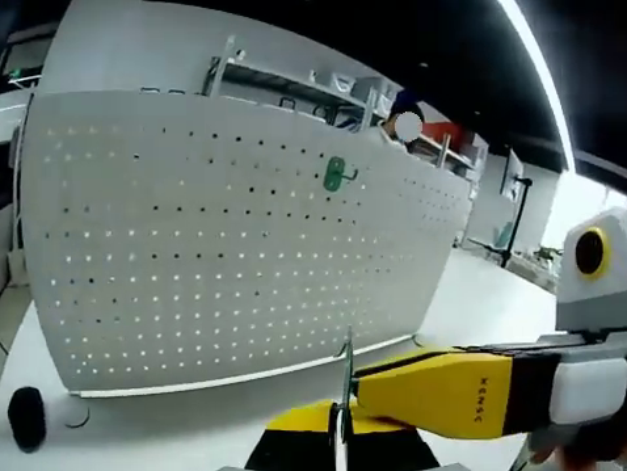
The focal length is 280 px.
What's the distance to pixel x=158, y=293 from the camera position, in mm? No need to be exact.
276 mm.

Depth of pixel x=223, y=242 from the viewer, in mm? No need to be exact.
302 mm.

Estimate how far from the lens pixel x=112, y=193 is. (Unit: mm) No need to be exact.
221 mm.

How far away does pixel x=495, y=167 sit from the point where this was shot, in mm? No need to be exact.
4325 mm.

